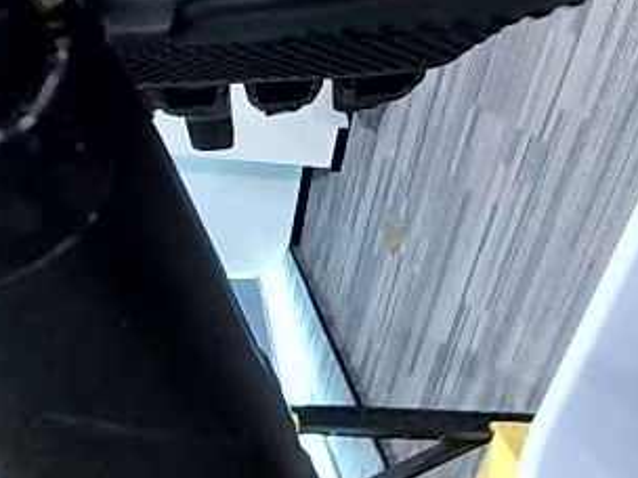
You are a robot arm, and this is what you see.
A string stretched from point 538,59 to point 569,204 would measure 282 mm.
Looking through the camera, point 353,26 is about 68 mm away.
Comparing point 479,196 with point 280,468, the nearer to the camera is point 280,468.
